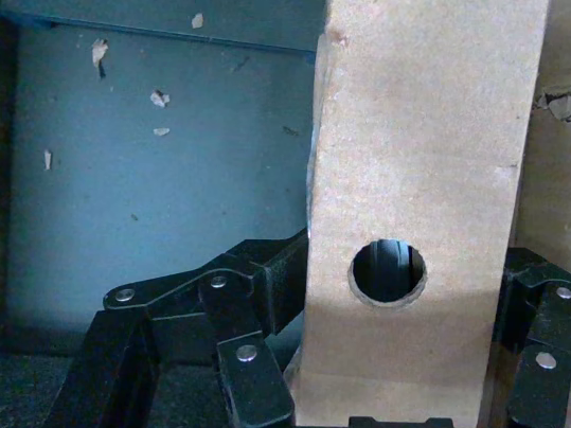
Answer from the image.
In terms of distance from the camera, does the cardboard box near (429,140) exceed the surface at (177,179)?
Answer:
No.
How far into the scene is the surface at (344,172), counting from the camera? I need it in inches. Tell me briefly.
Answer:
The surface at (344,172) sits 4.6 in from the camera.
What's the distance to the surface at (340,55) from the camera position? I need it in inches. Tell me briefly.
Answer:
The surface at (340,55) lies at roughly 4.5 in from the camera.
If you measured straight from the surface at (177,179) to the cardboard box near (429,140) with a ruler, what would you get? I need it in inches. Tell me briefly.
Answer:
The surface at (177,179) and the cardboard box near (429,140) are 7.1 in apart.
